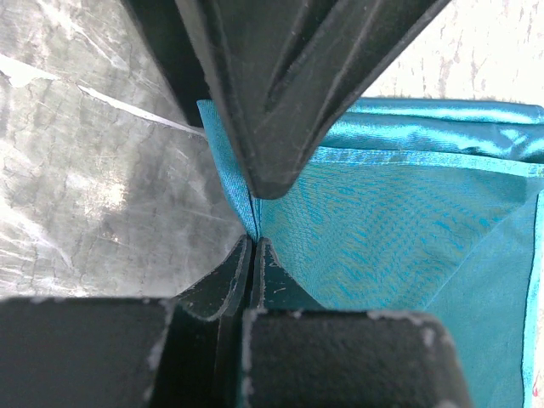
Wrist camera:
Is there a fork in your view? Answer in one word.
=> No
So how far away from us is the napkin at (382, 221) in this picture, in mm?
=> 194 mm
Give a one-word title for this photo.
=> Gripping
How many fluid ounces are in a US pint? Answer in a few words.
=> 16 fluid ounces
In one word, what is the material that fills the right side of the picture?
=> Fabric
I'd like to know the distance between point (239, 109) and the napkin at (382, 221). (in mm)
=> 138 mm
